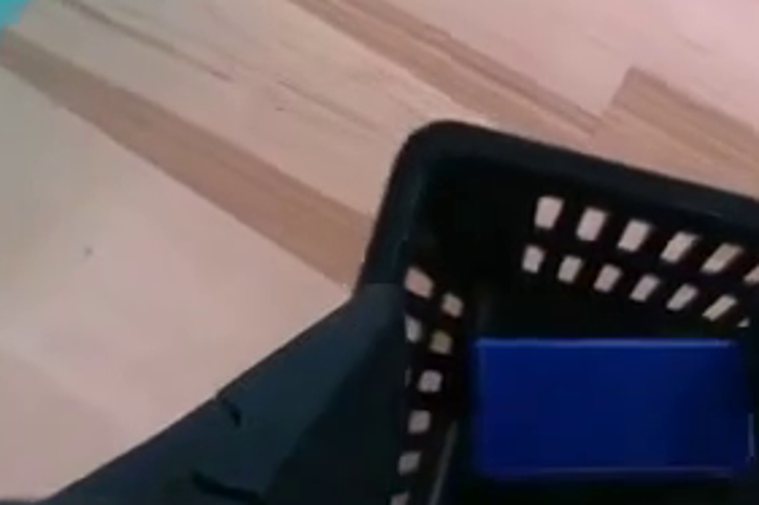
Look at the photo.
In the real world, how long is the dark blue block seen at x=592, y=406 in cm? Tell me briefly. Answer: About 3 centimetres, I think.
